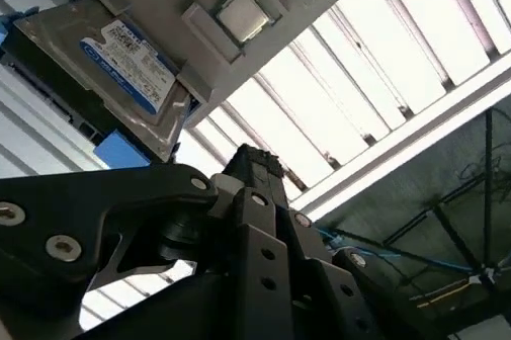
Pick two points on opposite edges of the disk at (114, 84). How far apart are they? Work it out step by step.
Physical size ≈ 10.1 cm
Edges: (39, 12), (174, 142)
Apparent size = √((174 - 39)² + (142 - 12)²) = 187 px
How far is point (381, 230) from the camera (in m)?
1.430
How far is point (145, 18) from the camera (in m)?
0.323
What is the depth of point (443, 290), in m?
1.532
